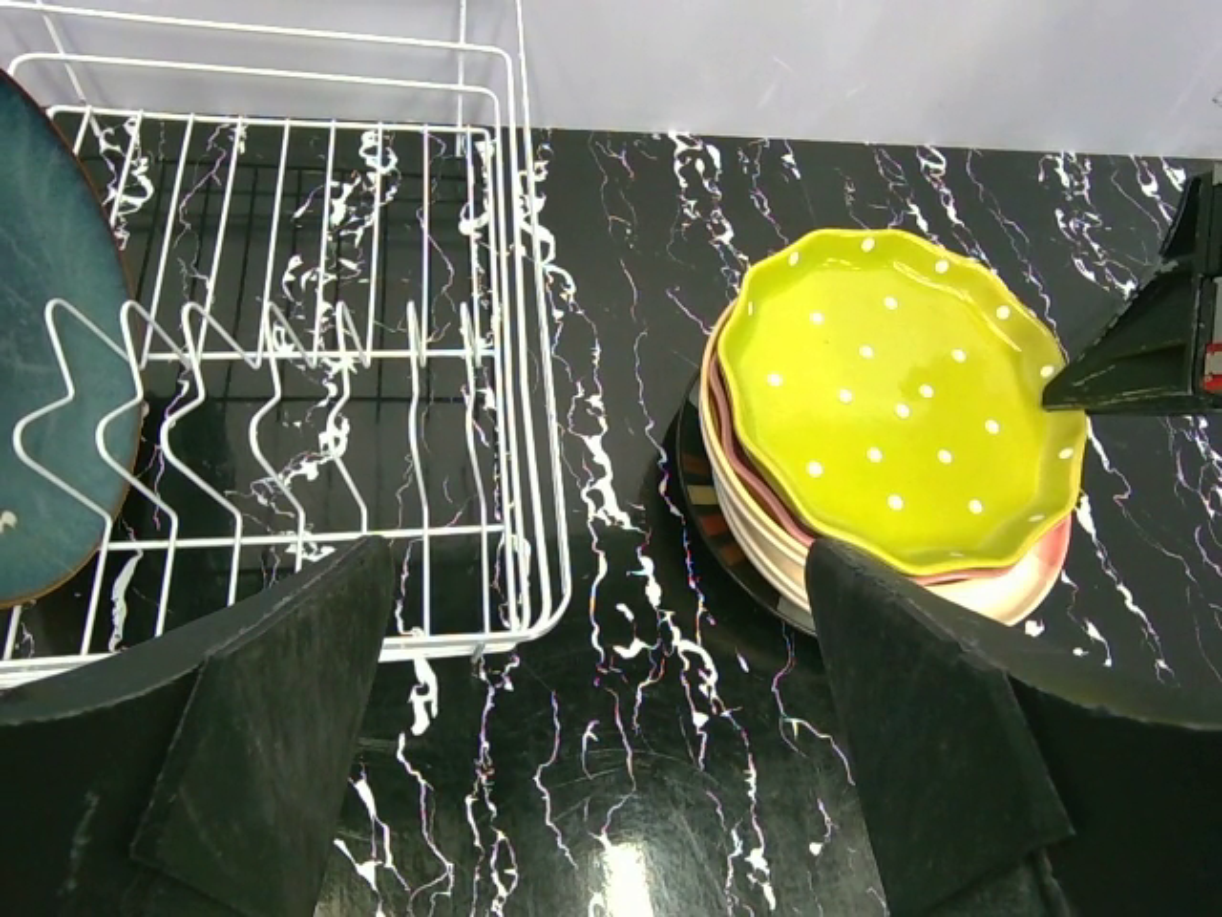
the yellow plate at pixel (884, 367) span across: 19.0 cm
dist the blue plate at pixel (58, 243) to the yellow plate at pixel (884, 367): 40.3 cm
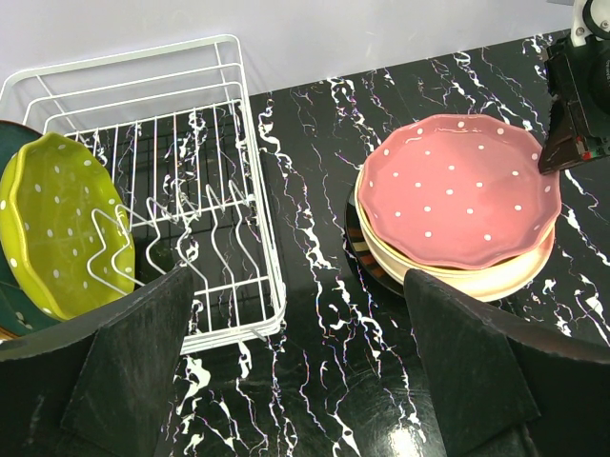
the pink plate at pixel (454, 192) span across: 19.7 cm
